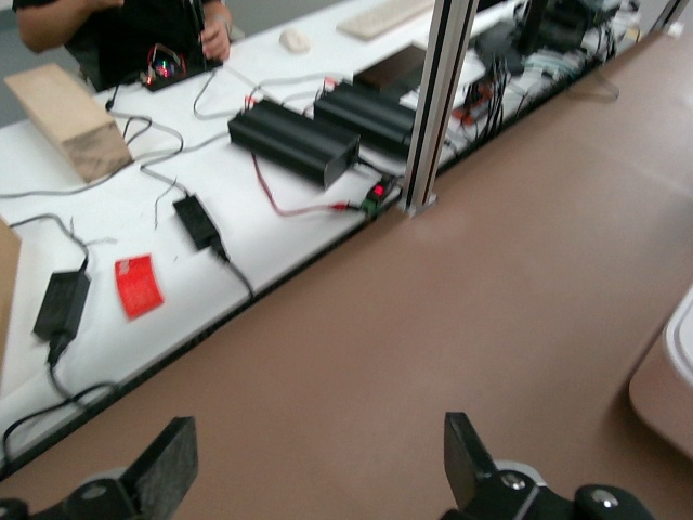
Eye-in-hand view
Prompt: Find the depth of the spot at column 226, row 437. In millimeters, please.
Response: Close to 525 mm.

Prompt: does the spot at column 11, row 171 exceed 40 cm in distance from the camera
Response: yes

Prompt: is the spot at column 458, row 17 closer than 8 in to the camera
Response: no

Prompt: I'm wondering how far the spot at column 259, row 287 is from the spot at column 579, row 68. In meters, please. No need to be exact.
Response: 1.06 m

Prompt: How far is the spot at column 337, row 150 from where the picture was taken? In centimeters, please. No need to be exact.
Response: Around 79 cm.

